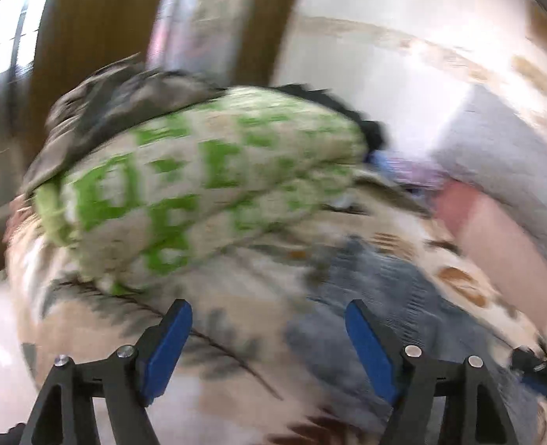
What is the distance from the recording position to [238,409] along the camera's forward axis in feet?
0.434

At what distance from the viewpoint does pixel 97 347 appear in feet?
0.520

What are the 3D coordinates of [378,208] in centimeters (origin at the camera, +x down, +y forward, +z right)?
(-3.4, 49.1, 22.9)

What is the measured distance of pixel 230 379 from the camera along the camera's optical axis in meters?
0.151

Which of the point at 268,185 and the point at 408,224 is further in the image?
the point at 408,224

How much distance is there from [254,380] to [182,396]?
0.057 m

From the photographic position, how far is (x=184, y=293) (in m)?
0.206

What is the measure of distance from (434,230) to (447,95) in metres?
0.568

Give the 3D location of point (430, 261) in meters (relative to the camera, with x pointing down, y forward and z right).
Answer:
(0.072, 0.403, 0.315)

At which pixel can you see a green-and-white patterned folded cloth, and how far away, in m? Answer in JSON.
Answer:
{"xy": [197, 188], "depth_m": 0.198}

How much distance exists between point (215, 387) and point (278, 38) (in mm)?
1232

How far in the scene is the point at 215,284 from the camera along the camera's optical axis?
8.75 inches

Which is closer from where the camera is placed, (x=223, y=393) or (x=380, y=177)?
(x=223, y=393)

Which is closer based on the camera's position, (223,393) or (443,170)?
(223,393)

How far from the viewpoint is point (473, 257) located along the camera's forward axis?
1.551 feet

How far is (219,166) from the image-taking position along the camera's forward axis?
0.203 meters

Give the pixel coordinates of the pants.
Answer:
(378, 294)

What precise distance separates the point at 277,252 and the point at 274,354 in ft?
0.426

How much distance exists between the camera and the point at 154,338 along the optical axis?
0.234 ft
